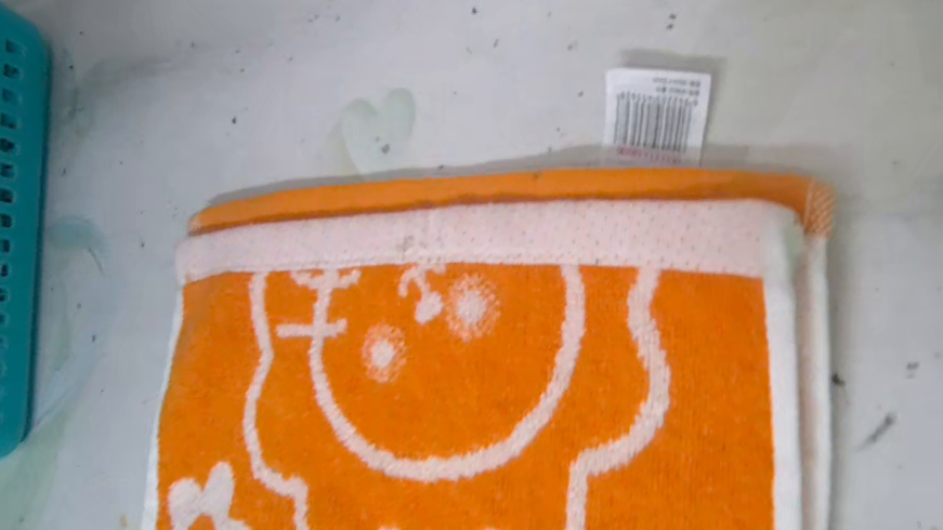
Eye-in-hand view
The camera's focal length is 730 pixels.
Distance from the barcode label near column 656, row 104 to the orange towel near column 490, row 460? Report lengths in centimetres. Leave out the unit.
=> 10.7
